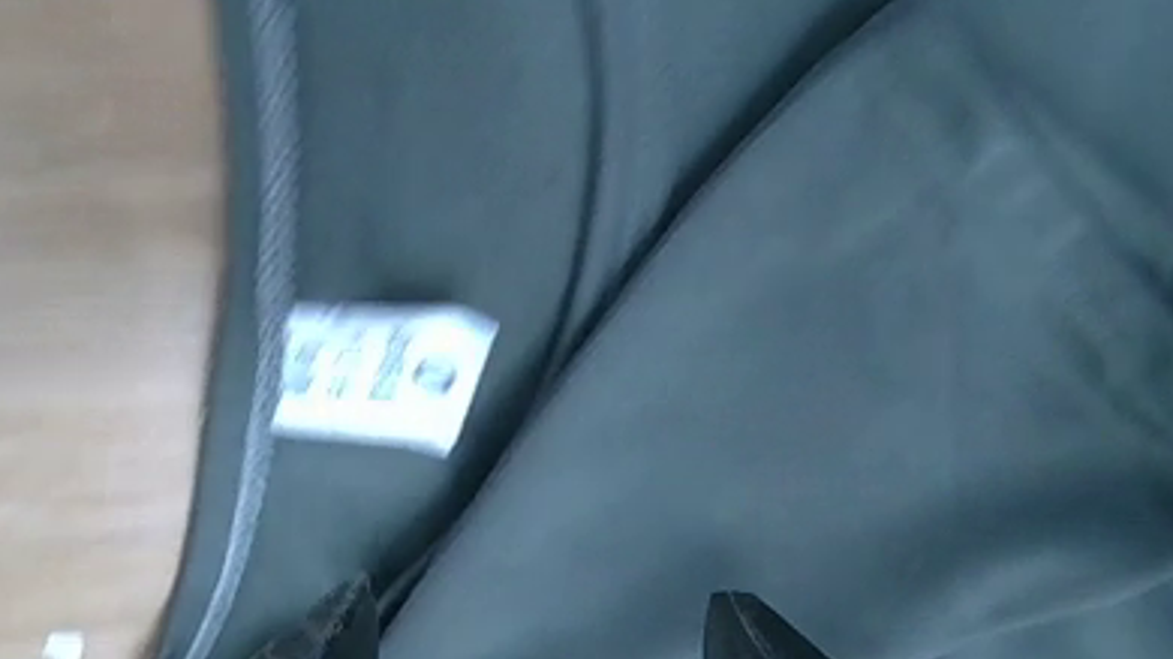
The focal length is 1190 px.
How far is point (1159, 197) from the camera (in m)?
0.226
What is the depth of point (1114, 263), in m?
0.231
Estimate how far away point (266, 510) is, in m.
0.197
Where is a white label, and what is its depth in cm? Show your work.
Pixel: (374, 374)
Edge pixels: (288, 361), (476, 385)
Size in pixels = sqrt((476 - 288)^2 + (385 - 361)^2) = 190 px
Real size ≈ 2.9 cm
Distance = focal length * real size / size in pixels = 1190 * 2.9 / 190 = 18.2 cm
